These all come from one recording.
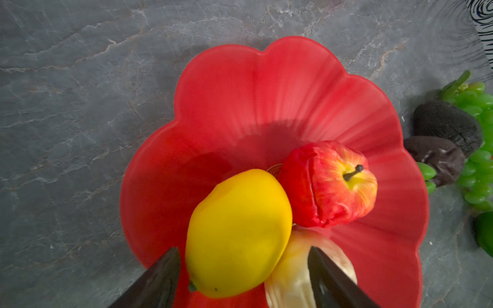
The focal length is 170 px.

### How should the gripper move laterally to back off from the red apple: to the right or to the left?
Left.

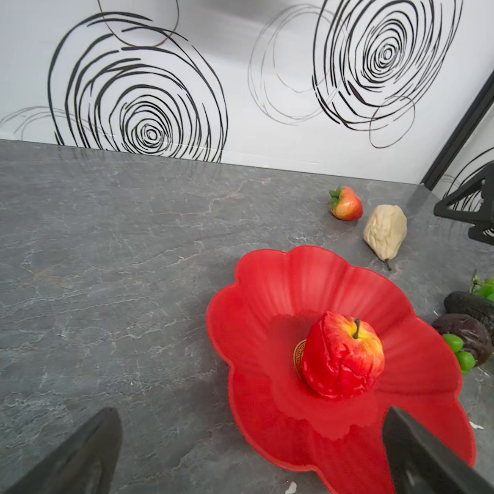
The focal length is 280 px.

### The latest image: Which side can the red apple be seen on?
Right.

